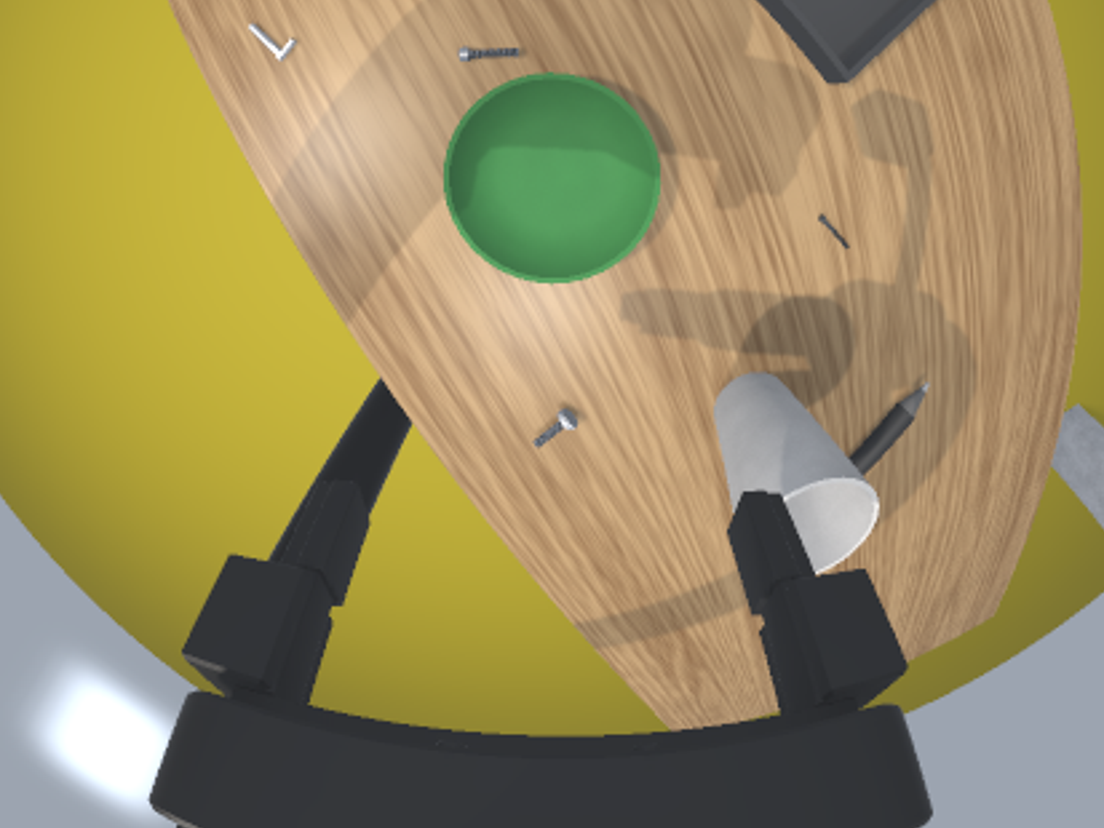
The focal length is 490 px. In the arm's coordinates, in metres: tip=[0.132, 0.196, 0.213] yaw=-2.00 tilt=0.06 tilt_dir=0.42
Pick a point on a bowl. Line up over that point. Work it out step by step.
Bowl: pixel (552, 177)
Where the gripper would land: (564, 300)
Gap right in the image ≈ -0.009 m
Gap up in the image ≈ 0.070 m
Image right, in the arm's axes = (cos(yaw), sin(yaw)) = (cos(-2.00), sin(-2.00)) = (-0.416, -0.909)
Image up, in the arm's axes = (-sin(yaw), cos(yaw)) = (0.909, -0.416)
Move = gap right · image right + gap up · image up = -0.009 · (-0.416, -0.909) + 0.070 · (0.909, -0.416) = (0.067, -0.021) m
Target = tip + move = (0.132, 0.196) + (0.067, -0.021) = (0.199, 0.175) m
Distance to move = √(0.067² + (-0.021)²) = 0.070 m
Lined up already (within 0.02 m)? 0.070 ≥ 0.02, so no
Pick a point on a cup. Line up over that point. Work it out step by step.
Cup: pixel (792, 463)
Where the gripper would land: (564, 300)
Gap right in the image ≈ 0.110 m
Gap up in the image ≈ -0.033 m
Image right, in the arm's axes = (cos(yaw), sin(yaw)) = (cos(-2.00), sin(-2.00)) = (-0.416, -0.909)
Image up, in the arm's axes = (-sin(yaw), cos(yaw)) = (0.909, -0.416)
Move = gap right · image right + gap up · image up = 0.110 · (-0.416, -0.909) + (-0.033) · (0.909, -0.416) = (-0.076, -0.086) m
Target = tip + move = (0.132, 0.196) + (-0.076, -0.086) = (0.056, 0.110) m
Distance to move = √((-0.076)² + (-0.086)²) = 0.115 m
Lined up already (within 0.02 m)? 0.115 ≥ 0.02, so no
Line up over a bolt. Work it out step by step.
Bolt: pixel (557, 428)
Where the gripper would land: (564, 300)
Gap right in the image ≈ 0.000 m
Gap up in the image ≈ -0.081 m
Image right, in the arm's axes = (cos(yaw), sin(yaw)) = (cos(-2.00), sin(-2.00)) = (-0.416, -0.909)
Image up, in the arm's axes = (-sin(yaw), cos(yaw)) = (0.909, -0.416)
Move = gap right · image right + gap up · image up = 0.000 · (-0.416, -0.909) + (-0.081) · (0.909, -0.416) = (-0.074, 0.034) m
Target = tip + move = (0.132, 0.196) + (-0.074, 0.034) = (0.058, 0.230) m
Distance to move = √((-0.074)² + 0.034²) = 0.081 m
Lined up already (within 0.02 m)? 0.081 ≥ 0.02, so no
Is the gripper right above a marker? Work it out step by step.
Marker: pixel (888, 431)
Where the gripper would land: (564, 300)
Gap right in the image ≈ 0.236 m
Gap up in the image ≈ -0.072 m
Image right, in the arm's axes = (cos(yaw), sin(yaw)) = (cos(-2.00), sin(-2.00)) = (-0.416, -0.909)
Image up, in the arm's axes = (-sin(yaw), cos(yaw)) = (0.909, -0.416)
Move = gap right · image right + gap up · image up = 0.236 · (-0.416, -0.909) + (-0.072) · (0.909, -0.416) = (-0.164, -0.185) m
Target = tip + move = (0.132, 0.196) + (-0.164, -0.185) = (-0.032, 0.011) m
Distance to move = √((-0.164)² + (-0.185)²) = 0.247 m
Lined up (within 0.02 m)? 0.247 ≥ 0.02, so no
